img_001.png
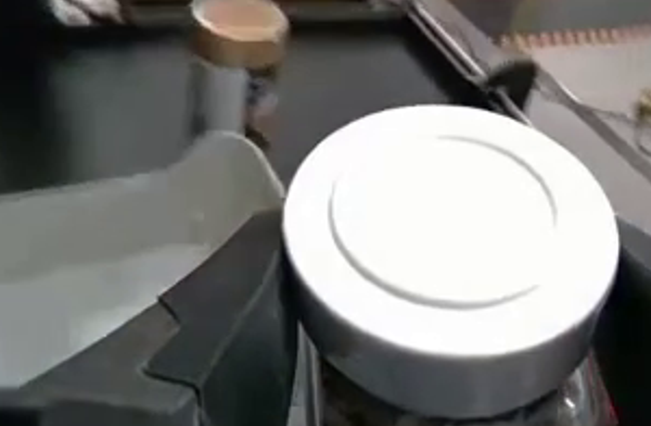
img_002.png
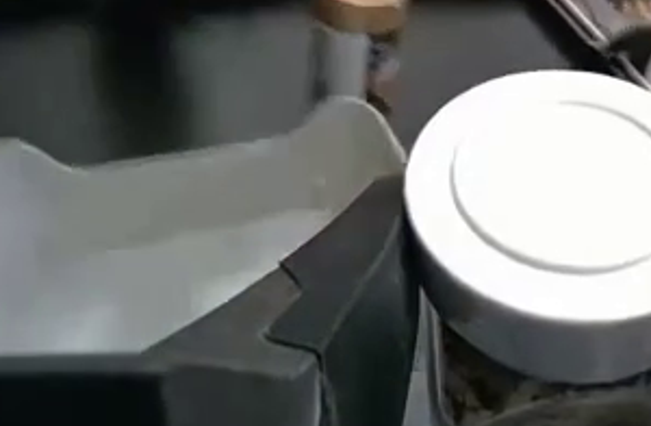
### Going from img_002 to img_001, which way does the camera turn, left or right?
Right

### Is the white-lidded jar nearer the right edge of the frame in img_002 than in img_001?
Yes

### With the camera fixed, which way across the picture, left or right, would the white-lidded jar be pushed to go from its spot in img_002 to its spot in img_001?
Left

